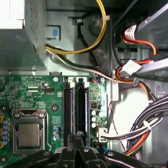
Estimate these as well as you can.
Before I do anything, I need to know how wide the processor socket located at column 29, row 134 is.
3.0 cm.

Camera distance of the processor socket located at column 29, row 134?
20.2 cm.

